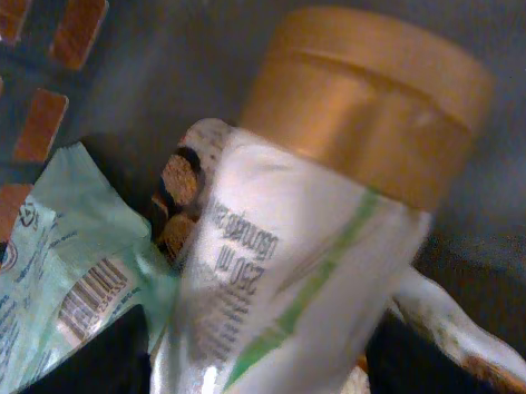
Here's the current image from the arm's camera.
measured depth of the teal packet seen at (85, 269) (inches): 4
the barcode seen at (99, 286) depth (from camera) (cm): 11
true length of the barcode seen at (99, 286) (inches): 1
